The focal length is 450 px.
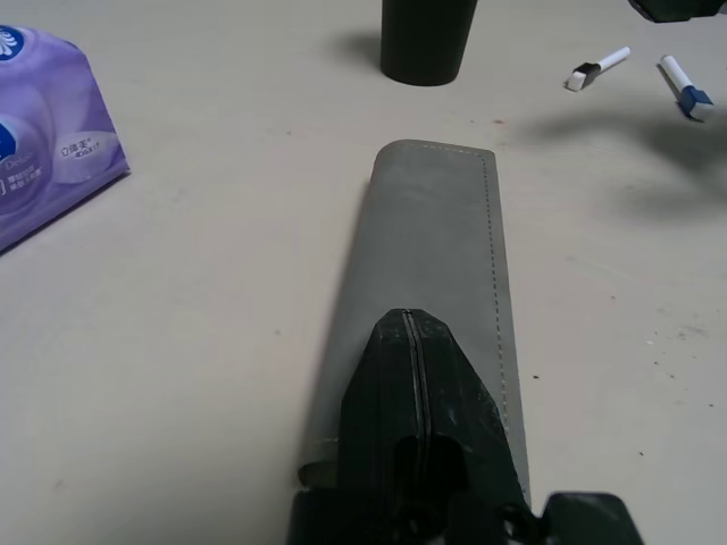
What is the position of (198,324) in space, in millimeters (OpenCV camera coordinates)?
(-61, 17, 161)

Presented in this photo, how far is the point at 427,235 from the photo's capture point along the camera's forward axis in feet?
0.49

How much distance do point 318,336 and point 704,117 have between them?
0.32 metres

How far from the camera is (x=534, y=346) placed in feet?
0.54

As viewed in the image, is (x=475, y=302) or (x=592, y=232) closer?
(x=475, y=302)

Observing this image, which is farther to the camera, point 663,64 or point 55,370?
point 663,64

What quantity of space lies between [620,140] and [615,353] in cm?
18.0

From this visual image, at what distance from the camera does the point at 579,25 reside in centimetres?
44.7

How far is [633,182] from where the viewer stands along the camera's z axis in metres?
0.25

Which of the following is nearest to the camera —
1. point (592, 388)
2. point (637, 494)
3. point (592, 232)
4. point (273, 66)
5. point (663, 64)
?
point (637, 494)

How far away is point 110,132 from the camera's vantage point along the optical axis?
0.664ft

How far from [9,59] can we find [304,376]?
6.31 inches

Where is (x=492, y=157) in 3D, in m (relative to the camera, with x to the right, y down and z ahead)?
(0.058, -0.054, 0.202)

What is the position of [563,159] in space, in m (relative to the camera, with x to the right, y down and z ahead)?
(0.117, -0.069, 0.259)

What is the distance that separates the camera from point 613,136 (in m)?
0.28

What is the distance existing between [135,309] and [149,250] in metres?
0.03

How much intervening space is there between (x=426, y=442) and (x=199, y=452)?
0.08m

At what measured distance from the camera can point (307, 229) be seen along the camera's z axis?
0.662 feet

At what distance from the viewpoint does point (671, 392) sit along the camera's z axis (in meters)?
0.15

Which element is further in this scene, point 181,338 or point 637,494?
point 181,338

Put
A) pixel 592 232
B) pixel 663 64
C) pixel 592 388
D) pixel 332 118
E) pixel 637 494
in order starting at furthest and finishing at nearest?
1. pixel 663 64
2. pixel 332 118
3. pixel 592 232
4. pixel 592 388
5. pixel 637 494

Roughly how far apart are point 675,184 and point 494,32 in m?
0.25

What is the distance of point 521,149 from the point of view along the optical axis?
0.27 meters
